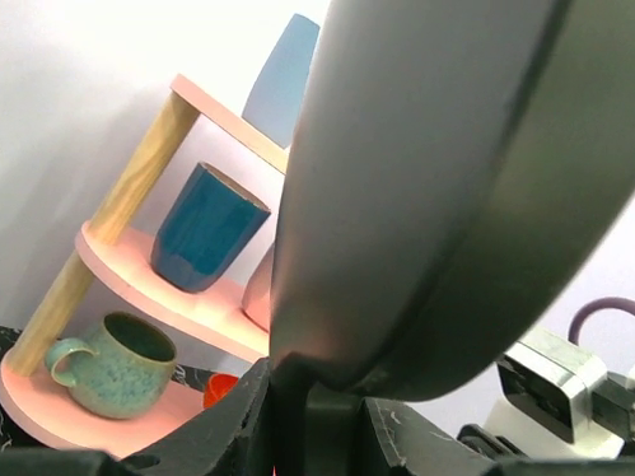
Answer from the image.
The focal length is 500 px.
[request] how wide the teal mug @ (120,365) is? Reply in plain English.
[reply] The teal mug @ (120,365) is approximately 11.5 cm in width.
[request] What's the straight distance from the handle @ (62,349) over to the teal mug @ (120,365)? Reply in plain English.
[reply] Going straight from the handle @ (62,349) to the teal mug @ (120,365) covers 5.5 cm.
